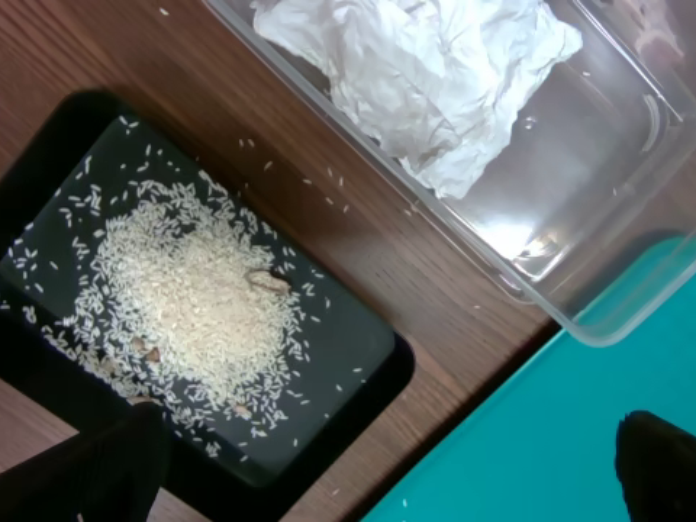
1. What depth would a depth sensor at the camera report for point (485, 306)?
Somewhere near 0.345 m.
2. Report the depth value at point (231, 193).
0.333 m.
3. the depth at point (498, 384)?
Maybe 0.356 m.
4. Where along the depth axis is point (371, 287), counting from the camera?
Around 0.344 m.
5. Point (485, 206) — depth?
Looks like 0.329 m.
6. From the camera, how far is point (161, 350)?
The camera is 0.353 m from point (161, 350).
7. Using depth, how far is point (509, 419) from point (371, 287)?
Around 0.153 m.
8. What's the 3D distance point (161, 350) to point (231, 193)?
Estimated: 0.125 m.
